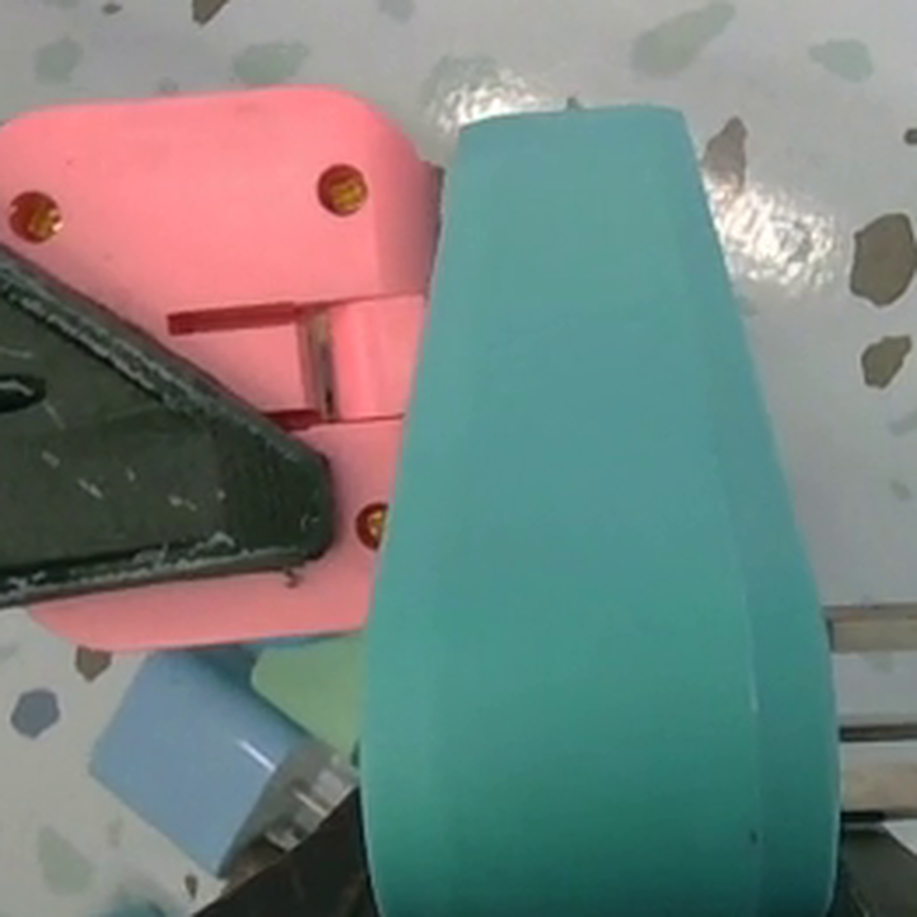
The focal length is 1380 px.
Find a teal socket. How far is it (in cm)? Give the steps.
Location: (593, 757)
Edges: (365, 687), (830, 665)
Apparent size = sqrt((830 - 365)^2 + (687 - 665)^2) = 466 px
Actual size: about 3.0 cm
Distance from the camera = focal length * actual size / apparent size = 1380 * 3.0 / 466 = 8.9 cm
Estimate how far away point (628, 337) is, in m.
0.12
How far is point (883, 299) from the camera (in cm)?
28.7
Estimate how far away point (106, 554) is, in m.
0.16
